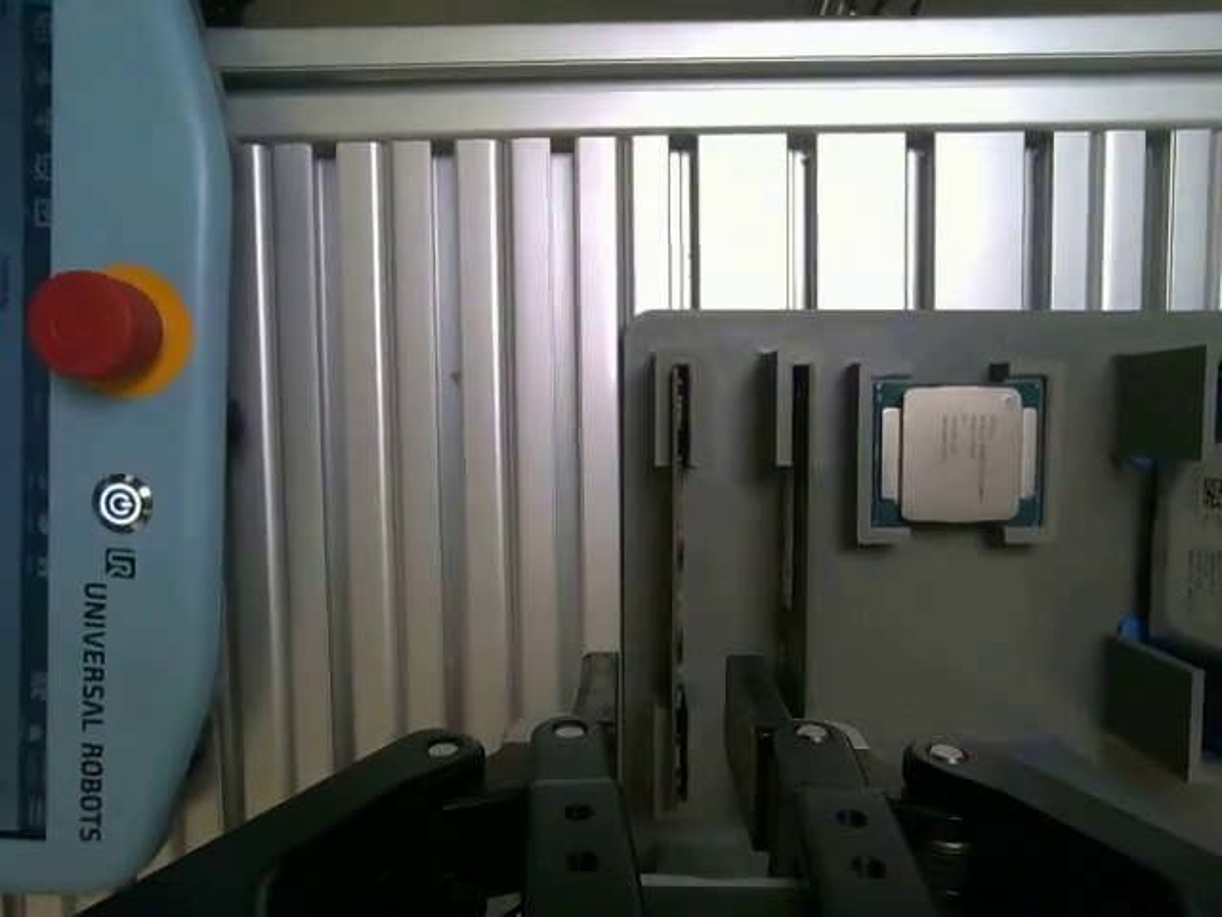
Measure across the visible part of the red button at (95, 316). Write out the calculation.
Physical span ≈ 2.8 cm
Edges: (95, 274), (95, 381)
Span in pixels = 381 − 274 = 107 px
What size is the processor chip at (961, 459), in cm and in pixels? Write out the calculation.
Physical span ≈ 4.2 cm
Edges: (961, 386), (961, 522)
Span in pixels = 522 − 386 = 136 px
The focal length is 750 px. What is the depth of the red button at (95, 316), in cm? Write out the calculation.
Distance = focal length × physical span / span in pixels = 750 × 2.8 / 107 = 19.6 cm
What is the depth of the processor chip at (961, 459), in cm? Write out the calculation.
Distance = focal length × physical span / span in pixels = 750 × 4.2 / 136 = 23.2 cm
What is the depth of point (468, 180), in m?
0.251
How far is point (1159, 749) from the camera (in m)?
0.225
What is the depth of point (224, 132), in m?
0.216
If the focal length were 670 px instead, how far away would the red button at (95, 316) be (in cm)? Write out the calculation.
Distance = focal length × physical span / span in pixels = 670 × 2.8 / 107 = 17.5 cm
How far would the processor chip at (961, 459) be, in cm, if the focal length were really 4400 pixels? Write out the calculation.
Distance = focal length × physical span / span in pixels = 4400 × 4.2 / 136 = 135.9 cm
